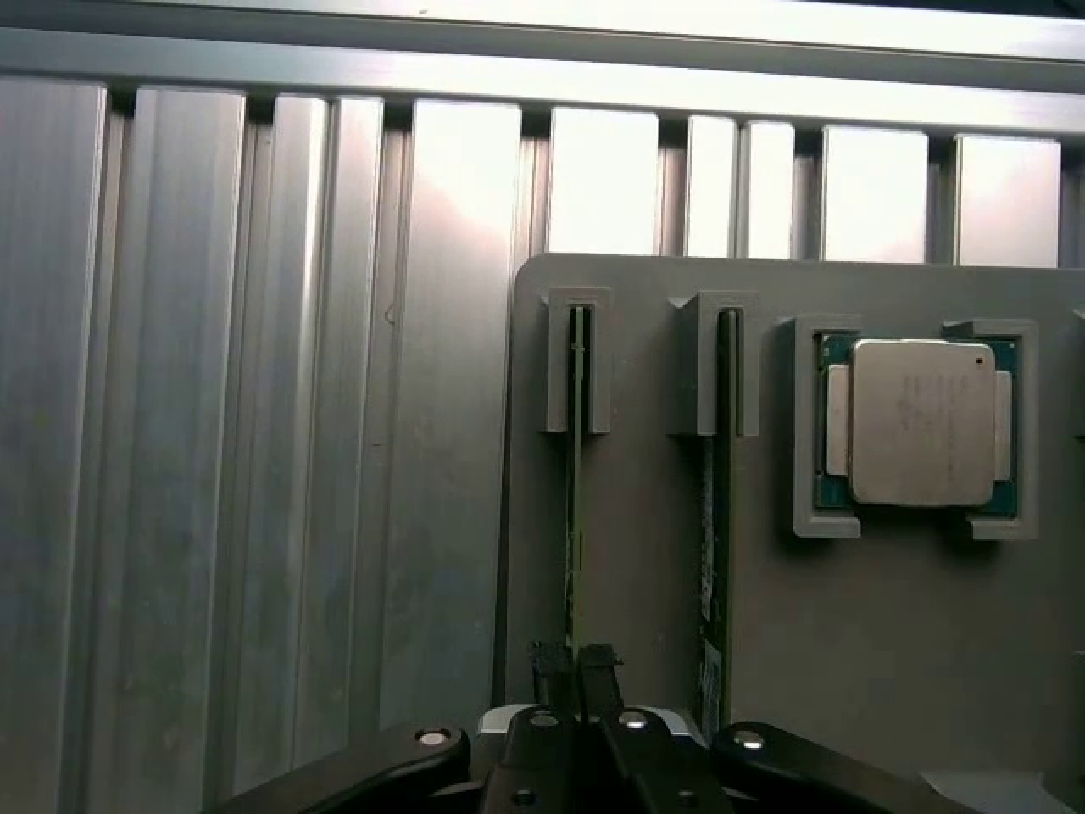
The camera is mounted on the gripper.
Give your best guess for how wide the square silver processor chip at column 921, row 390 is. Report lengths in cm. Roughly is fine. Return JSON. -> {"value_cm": 4}
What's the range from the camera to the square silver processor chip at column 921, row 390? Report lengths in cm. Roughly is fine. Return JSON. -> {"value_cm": 17}
